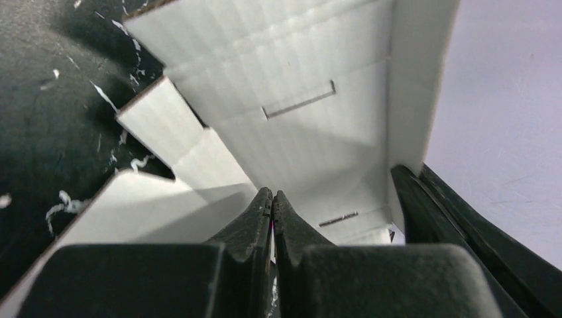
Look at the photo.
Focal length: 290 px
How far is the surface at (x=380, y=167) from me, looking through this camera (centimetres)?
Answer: 17.2
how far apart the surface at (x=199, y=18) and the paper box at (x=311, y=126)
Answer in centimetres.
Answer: 6.8
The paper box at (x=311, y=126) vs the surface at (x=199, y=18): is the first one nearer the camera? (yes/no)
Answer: no
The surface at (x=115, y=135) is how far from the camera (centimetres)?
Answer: 10.1
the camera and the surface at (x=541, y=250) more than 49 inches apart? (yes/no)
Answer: no
